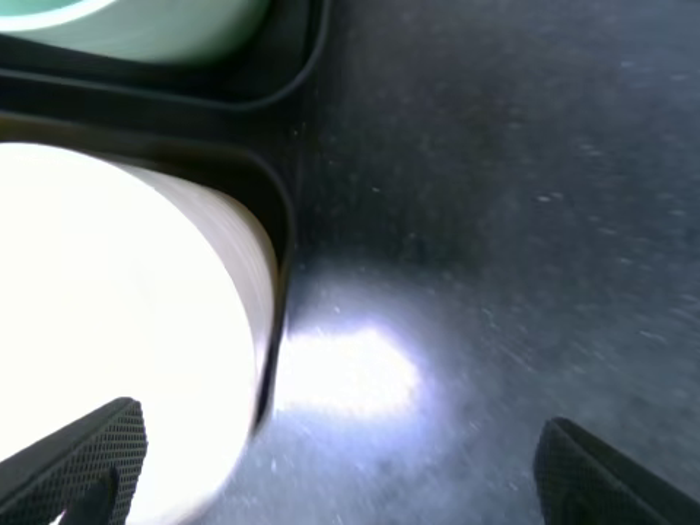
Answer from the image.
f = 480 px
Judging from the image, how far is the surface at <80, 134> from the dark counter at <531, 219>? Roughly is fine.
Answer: Around 16 centimeters.
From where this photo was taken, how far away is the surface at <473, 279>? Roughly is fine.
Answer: Around 17 centimeters.
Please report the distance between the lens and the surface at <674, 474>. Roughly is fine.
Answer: Around 19 centimeters.
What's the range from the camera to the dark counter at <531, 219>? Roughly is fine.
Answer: Around 17 centimeters.
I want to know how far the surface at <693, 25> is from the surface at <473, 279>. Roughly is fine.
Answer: Around 11 centimeters.
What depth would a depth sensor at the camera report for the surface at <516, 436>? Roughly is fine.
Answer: Around 19 centimeters.
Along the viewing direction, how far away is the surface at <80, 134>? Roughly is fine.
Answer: Around 16 centimeters.
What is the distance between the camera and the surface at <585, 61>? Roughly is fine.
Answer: Around 16 centimeters.
